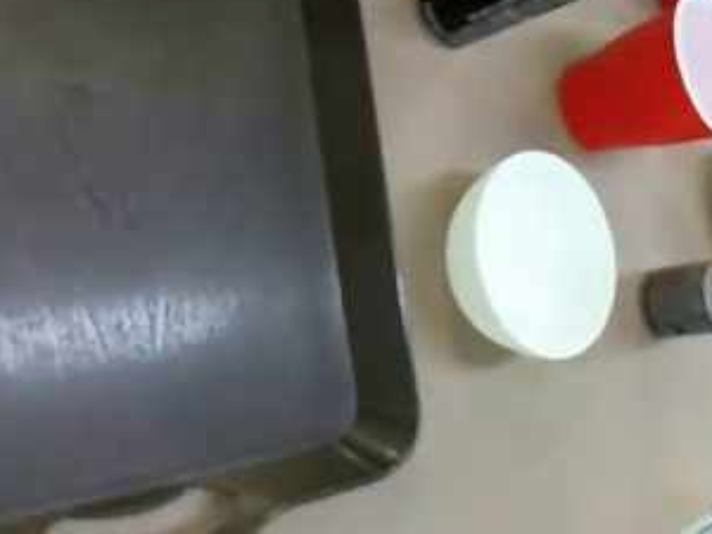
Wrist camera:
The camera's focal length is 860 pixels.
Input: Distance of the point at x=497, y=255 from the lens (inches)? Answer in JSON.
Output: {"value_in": 16.7}
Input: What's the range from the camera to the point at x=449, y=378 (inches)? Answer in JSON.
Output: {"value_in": 18.0}
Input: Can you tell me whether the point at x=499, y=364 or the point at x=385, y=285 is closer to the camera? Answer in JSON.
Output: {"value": "point at x=385, y=285"}
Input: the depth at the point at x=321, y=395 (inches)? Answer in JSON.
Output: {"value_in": 16.0}
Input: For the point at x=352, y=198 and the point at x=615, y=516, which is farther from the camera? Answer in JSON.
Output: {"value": "point at x=615, y=516"}
